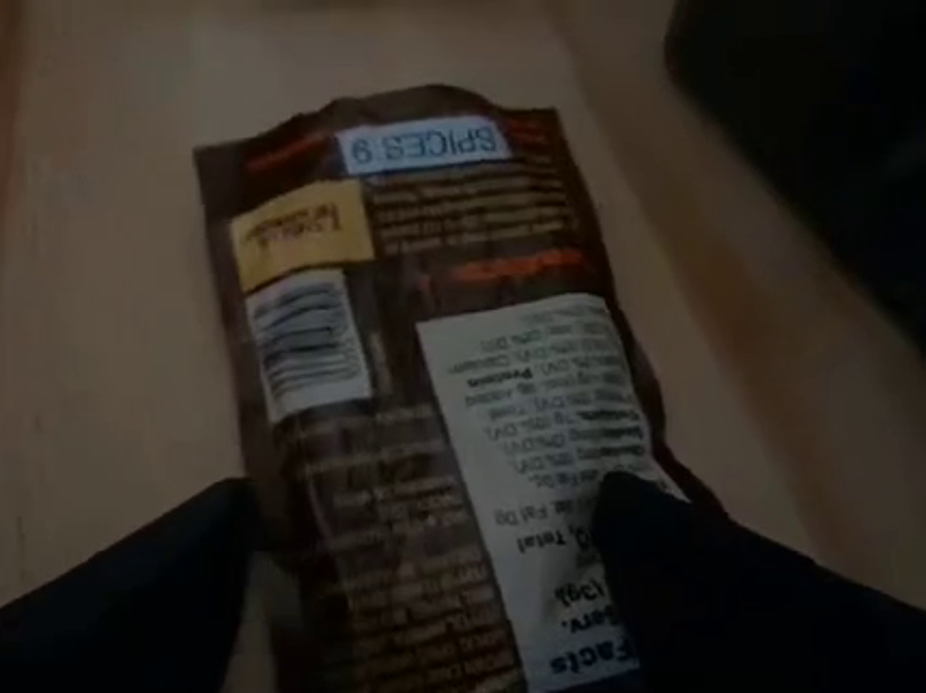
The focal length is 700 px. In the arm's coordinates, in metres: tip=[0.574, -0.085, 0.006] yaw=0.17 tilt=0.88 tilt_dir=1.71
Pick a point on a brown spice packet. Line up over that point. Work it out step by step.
Brown spice packet: pixel (408, 323)
Where the gripper would land: (433, 515)
Offset right in the image: about -0.005 m
Offset up in the image: about 0.019 m
Image right, in the arm's axes = (cos(yaw), sin(yaw)) = (cos(0.17), sin(0.17)) = (0.986, 0.169)
Image up, in the arm's axes = (-sin(yaw), cos(yaw)) = (-0.169, 0.986)
Move = offset right * image right + offset up * image up = -0.005 * (0.986, 0.169) + 0.019 * (-0.169, 0.986) = (-0.008, 0.018) m
Goal = tip + move = (0.574, -0.085) + (-0.008, 0.018) = (0.566, -0.067) m
Distance to move = sqrt((-0.008)^2 + 0.018^2) = 0.01970 m
Lined up before moving (within 0.02 m)? 0.01970 < 0.02, so yes
